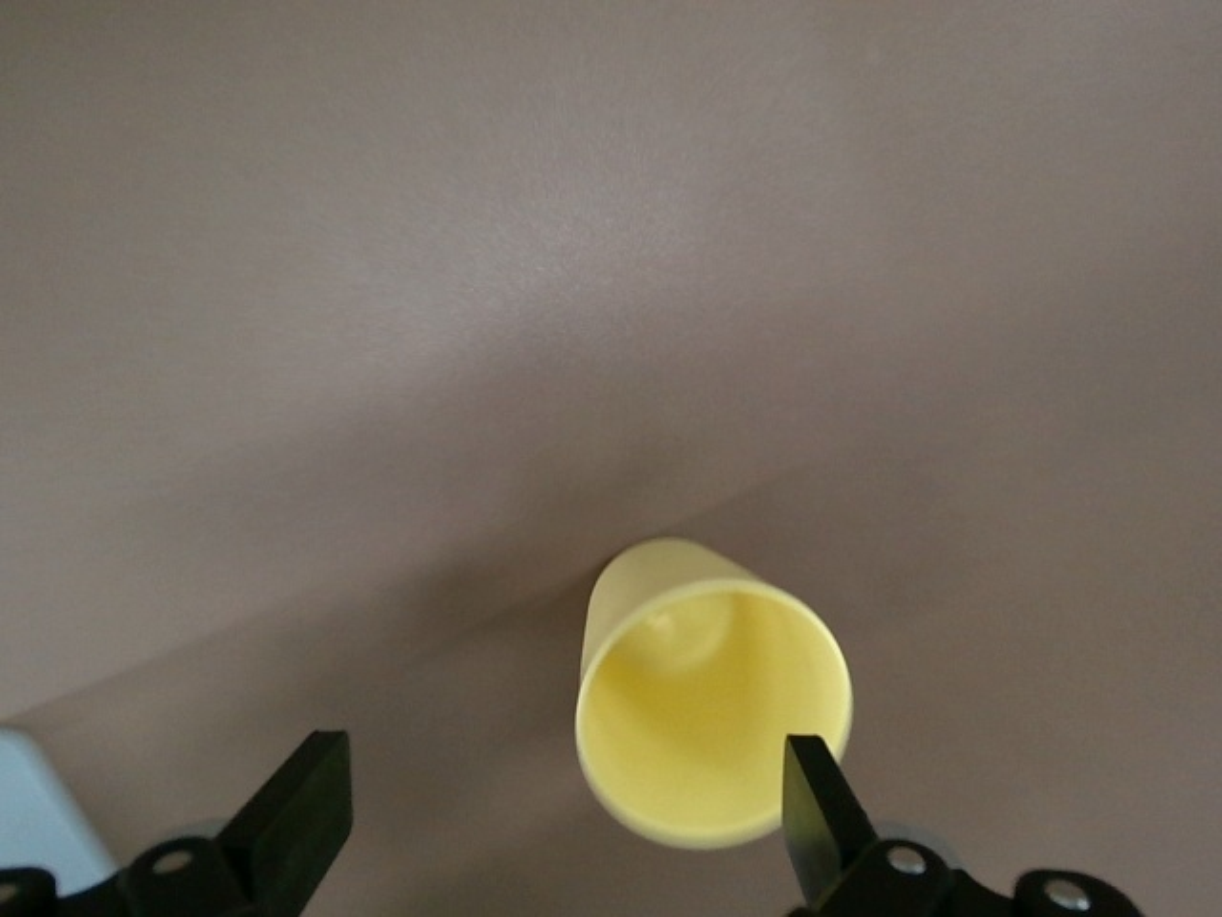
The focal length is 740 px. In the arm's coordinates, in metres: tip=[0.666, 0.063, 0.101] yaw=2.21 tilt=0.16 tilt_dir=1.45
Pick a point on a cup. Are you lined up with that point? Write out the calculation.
Cup: pixel (707, 663)
Spot straight below the gripper: (554, 576)
Offset right in the image ≈ 0.055 m
Offset up in the image ≈ -0.033 m
Image right, in the arm's axes = (cos(yaw), sin(yaw)) = (cos(2.21), sin(2.21)) = (-0.597, 0.803)
Image up, in the arm's axes = (-sin(yaw), cos(yaw)) = (-0.803, -0.597)
Move = offset right × image right + offset up × image up = 0.055 × (-0.597, 0.803) + (-0.033) × (-0.803, -0.597) = (-0.006, 0.064) m
Goal = tip + move = (0.666, 0.063) + (-0.006, 0.064) = (0.660, 0.127) m
Length of the move = √((-0.006)² + 0.064²) = 0.064 m
Lined up (within 0.02 m)? 0.064 ≥ 0.02, so no
